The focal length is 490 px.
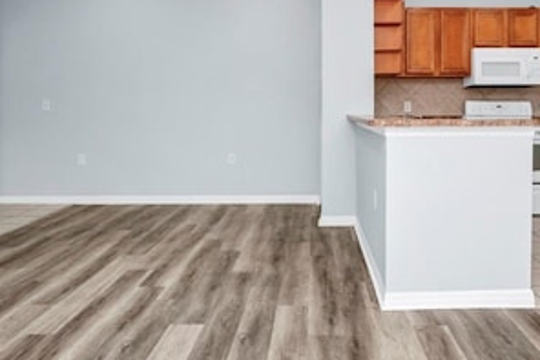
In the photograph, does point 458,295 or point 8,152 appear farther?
point 8,152

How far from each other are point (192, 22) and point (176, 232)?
252cm

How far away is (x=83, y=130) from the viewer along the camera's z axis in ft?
19.9

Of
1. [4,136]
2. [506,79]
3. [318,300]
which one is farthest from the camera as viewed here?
[4,136]

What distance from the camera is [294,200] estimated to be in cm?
588

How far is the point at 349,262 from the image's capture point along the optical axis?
375 cm

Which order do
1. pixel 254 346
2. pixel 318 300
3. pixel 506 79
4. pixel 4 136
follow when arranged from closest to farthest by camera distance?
1. pixel 254 346
2. pixel 318 300
3. pixel 506 79
4. pixel 4 136

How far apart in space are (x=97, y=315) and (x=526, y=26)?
512cm

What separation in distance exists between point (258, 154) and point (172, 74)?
4.56 feet

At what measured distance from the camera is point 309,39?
5573 mm

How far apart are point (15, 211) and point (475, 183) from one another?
5041 millimetres

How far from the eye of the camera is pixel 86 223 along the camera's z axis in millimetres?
5181

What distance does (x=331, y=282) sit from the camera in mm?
3350

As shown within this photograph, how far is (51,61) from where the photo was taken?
5980 mm

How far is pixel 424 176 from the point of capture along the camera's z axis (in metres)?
2.80

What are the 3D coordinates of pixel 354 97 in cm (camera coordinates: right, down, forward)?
(83, -80, 462)

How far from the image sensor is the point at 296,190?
5.88 m

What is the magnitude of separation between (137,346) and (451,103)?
4.56 metres

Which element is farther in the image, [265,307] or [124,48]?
[124,48]

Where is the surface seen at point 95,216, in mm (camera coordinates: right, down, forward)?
(-1789, 334, 5494)

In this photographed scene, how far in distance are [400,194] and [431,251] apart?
1.24ft

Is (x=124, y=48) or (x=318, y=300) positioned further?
(x=124, y=48)

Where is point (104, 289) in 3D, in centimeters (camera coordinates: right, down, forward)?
(-101, 66, 337)
